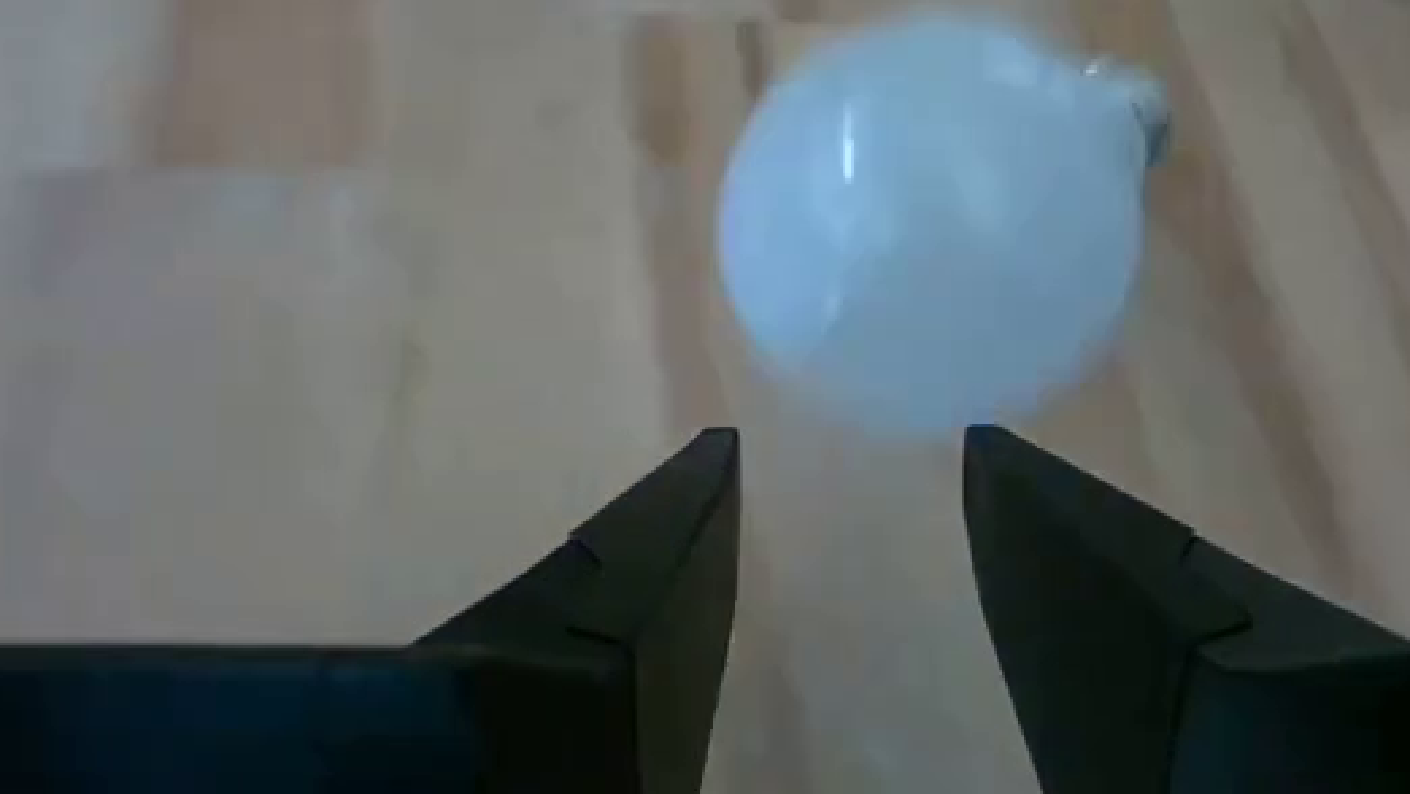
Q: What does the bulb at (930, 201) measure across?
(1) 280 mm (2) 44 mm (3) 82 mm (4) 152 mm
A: (3)
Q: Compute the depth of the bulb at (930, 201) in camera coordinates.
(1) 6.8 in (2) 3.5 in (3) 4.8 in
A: (1)
